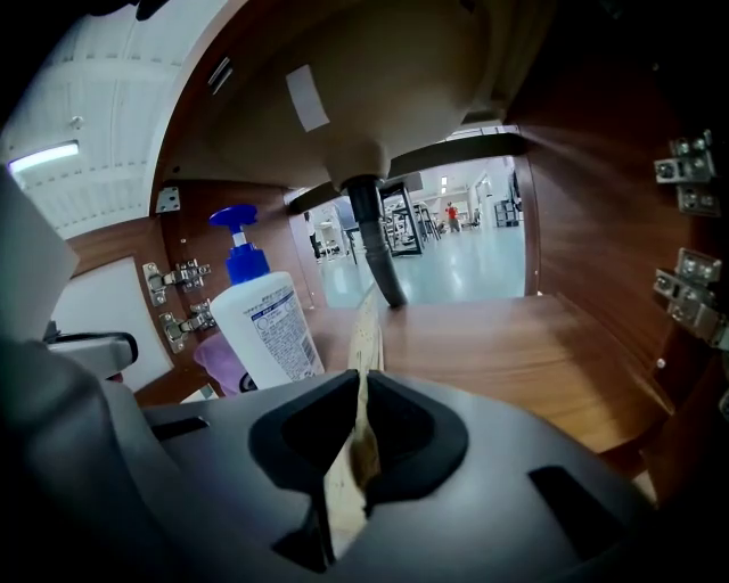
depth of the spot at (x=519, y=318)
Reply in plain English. I'd say 0.167 m.
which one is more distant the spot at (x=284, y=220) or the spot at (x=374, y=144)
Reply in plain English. The spot at (x=284, y=220) is the farther one.
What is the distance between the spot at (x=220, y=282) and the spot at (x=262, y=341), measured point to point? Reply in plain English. ~0.251 m
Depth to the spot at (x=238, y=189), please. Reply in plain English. Roughly 0.291 m from the viewpoint.
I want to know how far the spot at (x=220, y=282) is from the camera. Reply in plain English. The camera is 0.257 m from the spot at (x=220, y=282).
